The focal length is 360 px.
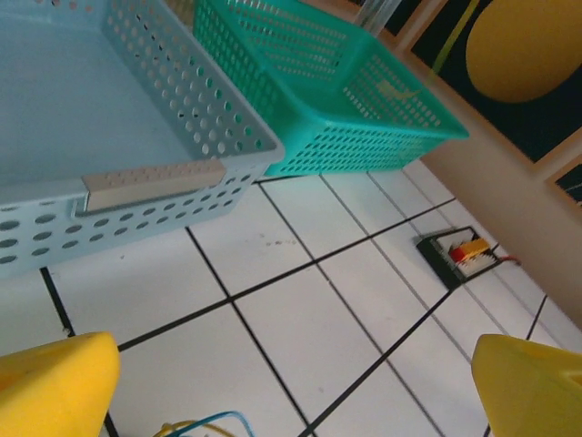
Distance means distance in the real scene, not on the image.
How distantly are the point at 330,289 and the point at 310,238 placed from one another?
57mm

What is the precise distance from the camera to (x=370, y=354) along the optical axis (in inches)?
11.63

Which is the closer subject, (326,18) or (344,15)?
(326,18)

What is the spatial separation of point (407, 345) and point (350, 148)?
0.668 ft

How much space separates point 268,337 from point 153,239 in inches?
4.28

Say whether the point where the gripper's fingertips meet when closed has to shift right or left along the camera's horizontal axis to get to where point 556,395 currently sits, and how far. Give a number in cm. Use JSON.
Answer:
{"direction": "right", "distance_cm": 4.9}

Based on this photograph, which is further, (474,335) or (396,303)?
(474,335)

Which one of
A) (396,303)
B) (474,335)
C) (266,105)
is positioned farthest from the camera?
(474,335)

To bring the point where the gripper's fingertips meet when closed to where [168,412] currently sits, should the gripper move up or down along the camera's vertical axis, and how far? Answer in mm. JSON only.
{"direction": "down", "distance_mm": 71}

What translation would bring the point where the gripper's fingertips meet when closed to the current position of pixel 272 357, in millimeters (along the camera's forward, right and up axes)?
(155, -13, -61)

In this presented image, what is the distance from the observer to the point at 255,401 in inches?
8.82

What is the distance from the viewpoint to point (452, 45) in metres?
0.639

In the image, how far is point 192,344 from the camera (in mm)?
226

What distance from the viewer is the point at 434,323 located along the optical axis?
36.4 centimetres

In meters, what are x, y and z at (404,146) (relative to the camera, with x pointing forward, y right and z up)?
(0.448, 0.143, 0.093)

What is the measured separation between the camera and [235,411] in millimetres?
214

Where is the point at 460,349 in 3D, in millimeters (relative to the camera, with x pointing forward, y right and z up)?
(360, 173, -129)

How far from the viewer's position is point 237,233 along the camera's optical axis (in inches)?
12.04

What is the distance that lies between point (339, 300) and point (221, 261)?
0.111 m

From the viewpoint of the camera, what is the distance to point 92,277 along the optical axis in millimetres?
220

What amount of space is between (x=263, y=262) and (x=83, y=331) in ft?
0.460

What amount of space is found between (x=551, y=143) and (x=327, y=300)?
50.5 centimetres

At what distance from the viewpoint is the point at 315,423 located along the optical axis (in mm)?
234

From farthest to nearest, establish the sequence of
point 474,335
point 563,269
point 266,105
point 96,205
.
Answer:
point 563,269
point 474,335
point 266,105
point 96,205

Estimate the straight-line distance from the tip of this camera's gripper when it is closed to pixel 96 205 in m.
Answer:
0.125

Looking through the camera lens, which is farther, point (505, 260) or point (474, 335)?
point (505, 260)

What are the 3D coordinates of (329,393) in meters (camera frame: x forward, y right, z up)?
(0.253, 0.029, -0.122)
